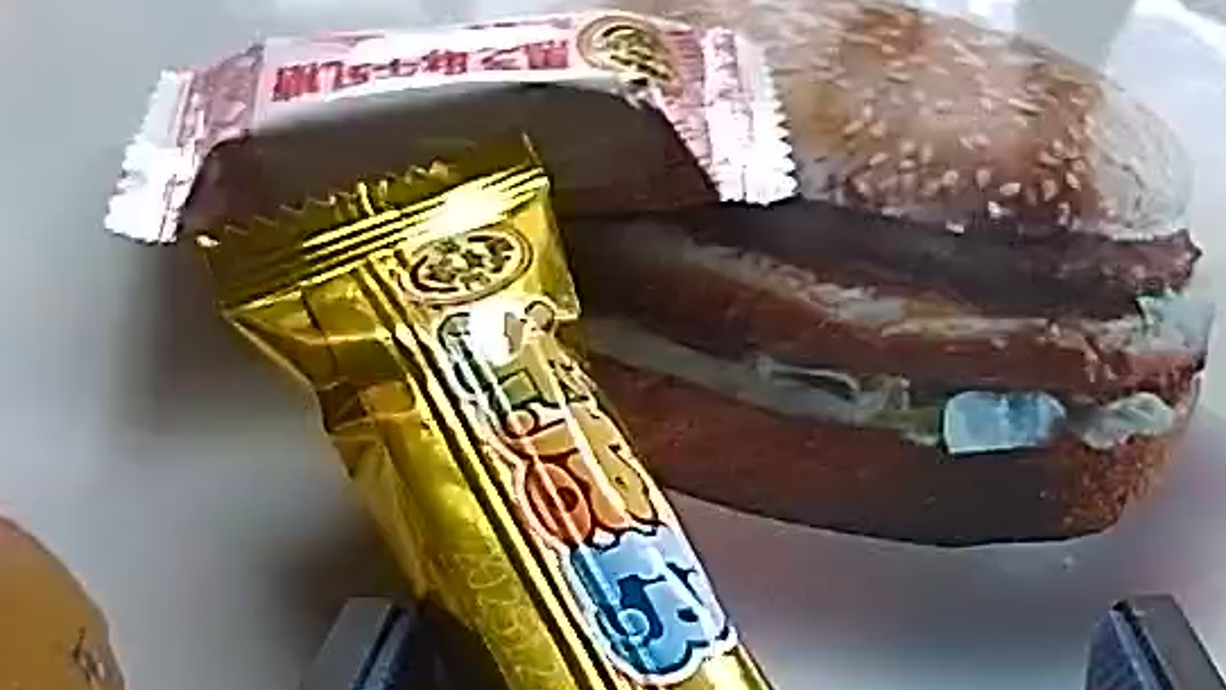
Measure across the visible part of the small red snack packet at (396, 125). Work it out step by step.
Physical span: about 7.6 cm
Edges: (131, 143), (777, 100)
Span in pixels = sqrt((777 - 131)^2 + (143 - 100)^2) = 647 px
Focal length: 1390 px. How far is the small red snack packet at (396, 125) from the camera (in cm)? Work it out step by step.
Distance from the camera = focal length * physical span / span in pixels = 1390 * 7.6 / 647 = 16.3 cm
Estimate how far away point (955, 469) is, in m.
0.15
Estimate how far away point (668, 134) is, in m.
0.15
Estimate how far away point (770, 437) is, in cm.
14.7
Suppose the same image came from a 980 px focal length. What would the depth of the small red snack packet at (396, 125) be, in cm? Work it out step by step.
Distance from the camera = focal length * physical span / span in pixels = 980 * 7.6 / 647 = 11.5 cm
